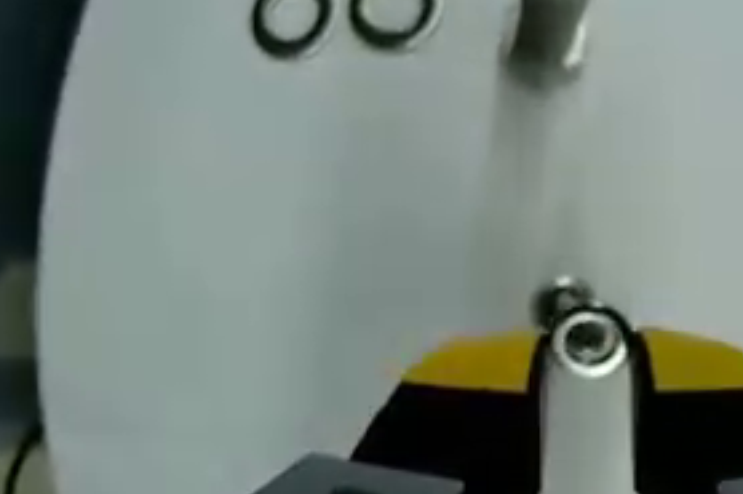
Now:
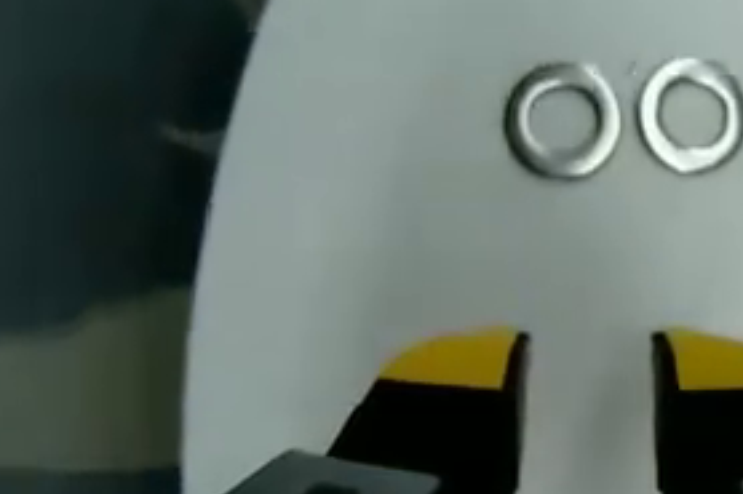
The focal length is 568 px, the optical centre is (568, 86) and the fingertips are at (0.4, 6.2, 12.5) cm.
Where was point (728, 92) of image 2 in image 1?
out of view
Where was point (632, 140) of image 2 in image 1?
[346, 22]
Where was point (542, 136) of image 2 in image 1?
[282, 25]
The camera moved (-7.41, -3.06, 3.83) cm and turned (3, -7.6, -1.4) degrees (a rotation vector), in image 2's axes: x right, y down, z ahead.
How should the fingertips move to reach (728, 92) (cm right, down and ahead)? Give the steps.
In image 1: out of view, so can't triangulate
Estimated depth ≈ 17.5 cm
Right of the camera ≈ 5.1 cm
Down from the camera ≈ 0.2 cm
From the fingertips = (right, down, depth) - fingertips = (5.1, 0.2, 17.5) - (0.4, 6.2, 12.5) = (4.7, -6.0, 5.0) cm
Would the fingertips close on that exact spot? no
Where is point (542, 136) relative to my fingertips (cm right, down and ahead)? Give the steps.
In image 1: (282, 25)
Lens distortion: too large to triangulate
Estimated depth ≈ 17.3 cm
Right of the camera = (x - centre x) * depth / focal length = (542 - 568) * 17.3 / 568 = -0.8 cm
Down from the camera = (y - centre y) * depth / focal length = (136 - 86) * 17.3 / 568 = 1.5 cm
From the fingertips = (right, down, depth) - fingertips = (-0.8, 1.5, 17.3) - (0.4, 6.2, 12.5) = (-1.2, -4.7, 4.8) cm
Would the fingertips close on that exact spot? no
